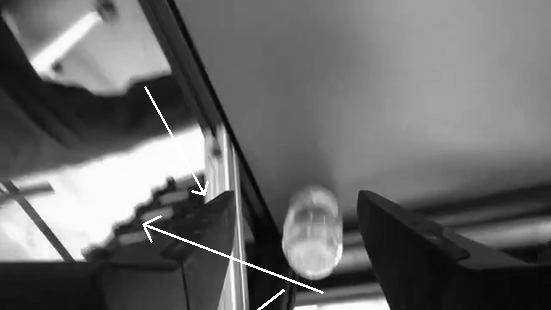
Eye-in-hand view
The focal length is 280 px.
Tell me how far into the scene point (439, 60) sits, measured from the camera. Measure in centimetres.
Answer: 17.6 centimetres
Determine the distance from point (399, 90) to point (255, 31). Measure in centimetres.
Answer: 10.5 centimetres
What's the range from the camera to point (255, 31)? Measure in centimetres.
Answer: 18.9 centimetres
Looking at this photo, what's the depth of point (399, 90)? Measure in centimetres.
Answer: 18.8 centimetres
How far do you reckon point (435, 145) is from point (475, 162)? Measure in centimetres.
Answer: 3.2 centimetres
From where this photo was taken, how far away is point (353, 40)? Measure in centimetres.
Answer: 18.1 centimetres
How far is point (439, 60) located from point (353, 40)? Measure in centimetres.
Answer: 5.6 centimetres
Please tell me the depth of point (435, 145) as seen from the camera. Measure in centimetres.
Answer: 19.9 centimetres
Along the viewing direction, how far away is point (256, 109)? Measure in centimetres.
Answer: 21.2 centimetres
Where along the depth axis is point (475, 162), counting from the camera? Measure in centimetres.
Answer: 19.8 centimetres
